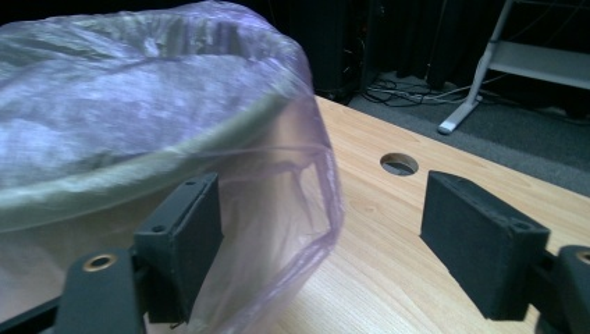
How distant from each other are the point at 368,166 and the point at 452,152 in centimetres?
12.8

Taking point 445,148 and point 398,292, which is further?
point 445,148

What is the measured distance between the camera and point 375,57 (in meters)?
1.759

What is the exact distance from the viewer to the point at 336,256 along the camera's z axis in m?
0.297

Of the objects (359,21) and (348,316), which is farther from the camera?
(359,21)

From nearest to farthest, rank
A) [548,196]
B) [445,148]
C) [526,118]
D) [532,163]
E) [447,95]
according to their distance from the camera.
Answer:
[548,196] → [445,148] → [532,163] → [526,118] → [447,95]

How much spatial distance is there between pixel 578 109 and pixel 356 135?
6.282ft

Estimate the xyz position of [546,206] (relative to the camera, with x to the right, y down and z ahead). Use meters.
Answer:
(0.288, 0.046, 0.343)

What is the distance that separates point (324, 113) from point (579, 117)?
1.939 meters

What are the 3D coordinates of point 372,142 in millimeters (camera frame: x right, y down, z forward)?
(114, -36, 443)

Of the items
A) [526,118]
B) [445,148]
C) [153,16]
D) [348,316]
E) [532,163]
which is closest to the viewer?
[153,16]

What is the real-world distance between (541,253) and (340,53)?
1.689m

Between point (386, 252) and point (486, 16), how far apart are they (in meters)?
1.931

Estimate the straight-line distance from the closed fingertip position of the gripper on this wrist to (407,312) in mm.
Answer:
201

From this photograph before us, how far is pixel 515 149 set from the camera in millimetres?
1480

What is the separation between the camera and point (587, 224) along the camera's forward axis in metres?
0.323

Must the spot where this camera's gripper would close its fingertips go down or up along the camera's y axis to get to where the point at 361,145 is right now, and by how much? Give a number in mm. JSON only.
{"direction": "up", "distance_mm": 38}

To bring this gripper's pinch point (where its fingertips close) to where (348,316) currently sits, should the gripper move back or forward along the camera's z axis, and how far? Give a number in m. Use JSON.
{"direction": "forward", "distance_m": 0.139}

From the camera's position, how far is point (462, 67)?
6.174 ft

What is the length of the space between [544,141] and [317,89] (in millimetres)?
1204

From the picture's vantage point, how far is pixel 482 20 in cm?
170.1

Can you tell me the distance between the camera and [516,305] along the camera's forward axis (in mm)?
68

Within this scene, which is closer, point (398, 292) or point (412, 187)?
point (398, 292)

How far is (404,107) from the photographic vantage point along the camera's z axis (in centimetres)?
180.8

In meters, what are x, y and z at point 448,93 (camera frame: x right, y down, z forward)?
(0.966, -0.457, 1.884)

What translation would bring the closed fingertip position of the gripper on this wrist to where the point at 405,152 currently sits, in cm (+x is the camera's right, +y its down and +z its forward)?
(14.7, -2.7, 31.2)

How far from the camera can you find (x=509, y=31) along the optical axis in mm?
1589
